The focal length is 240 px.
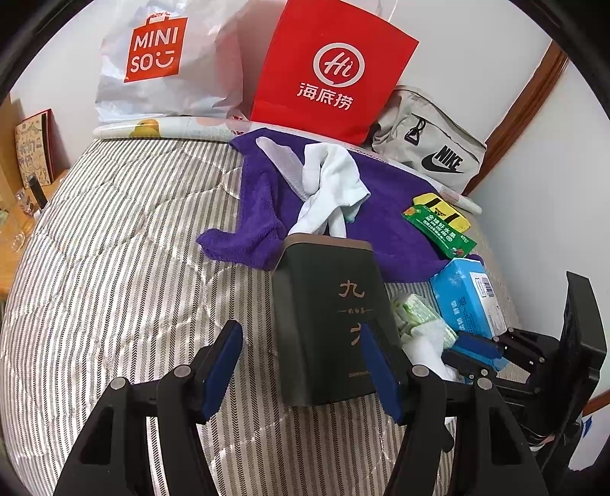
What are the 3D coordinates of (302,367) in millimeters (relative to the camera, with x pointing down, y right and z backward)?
(59, 1, -126)

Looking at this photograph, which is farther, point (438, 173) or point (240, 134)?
point (438, 173)

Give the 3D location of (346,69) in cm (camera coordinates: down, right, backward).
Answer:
(-31.8, 7.4, -27.7)

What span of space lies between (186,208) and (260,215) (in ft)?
0.298

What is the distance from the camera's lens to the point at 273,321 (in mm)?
197

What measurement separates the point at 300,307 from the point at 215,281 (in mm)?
94

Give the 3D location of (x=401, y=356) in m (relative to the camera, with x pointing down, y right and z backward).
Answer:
(0.037, 0.041, -0.085)

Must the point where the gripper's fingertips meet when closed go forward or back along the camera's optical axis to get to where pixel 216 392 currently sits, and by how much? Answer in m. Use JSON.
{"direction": "back", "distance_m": 0.054}

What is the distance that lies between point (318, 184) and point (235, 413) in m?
0.219

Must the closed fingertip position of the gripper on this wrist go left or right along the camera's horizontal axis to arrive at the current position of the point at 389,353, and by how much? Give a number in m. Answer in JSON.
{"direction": "right", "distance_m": 0.037}

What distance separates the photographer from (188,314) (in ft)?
0.569

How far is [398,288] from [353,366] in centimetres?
16.7

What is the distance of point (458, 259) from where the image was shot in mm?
251

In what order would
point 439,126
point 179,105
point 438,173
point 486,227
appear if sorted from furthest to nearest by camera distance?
point 486,227 → point 438,173 → point 439,126 → point 179,105

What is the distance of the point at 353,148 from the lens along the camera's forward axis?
1.152ft

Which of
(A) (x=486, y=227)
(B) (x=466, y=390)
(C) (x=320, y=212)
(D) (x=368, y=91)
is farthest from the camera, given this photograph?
(A) (x=486, y=227)

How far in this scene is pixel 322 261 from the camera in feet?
0.545

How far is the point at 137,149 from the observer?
24.6 centimetres

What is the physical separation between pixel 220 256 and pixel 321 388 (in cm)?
14.4

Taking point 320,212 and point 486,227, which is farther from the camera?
point 486,227

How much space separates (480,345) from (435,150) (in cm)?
40.8

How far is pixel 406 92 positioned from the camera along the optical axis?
338 millimetres

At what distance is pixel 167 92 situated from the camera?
216mm

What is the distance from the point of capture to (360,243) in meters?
0.191

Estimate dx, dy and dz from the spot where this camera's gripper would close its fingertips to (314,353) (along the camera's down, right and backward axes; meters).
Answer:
(0.017, 0.008, 0.002)

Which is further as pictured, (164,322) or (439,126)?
(439,126)

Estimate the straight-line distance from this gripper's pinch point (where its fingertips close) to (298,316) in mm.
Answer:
12
